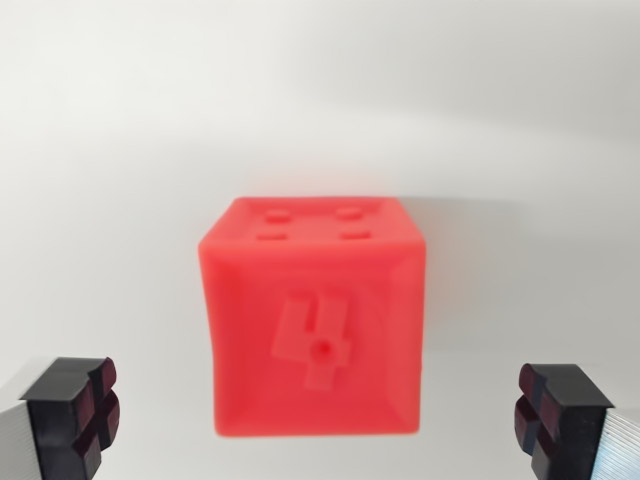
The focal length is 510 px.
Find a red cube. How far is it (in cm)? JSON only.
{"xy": [314, 280], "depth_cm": 12.5}
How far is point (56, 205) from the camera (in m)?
0.17
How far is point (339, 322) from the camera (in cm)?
12.9
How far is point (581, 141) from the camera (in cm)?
16.1
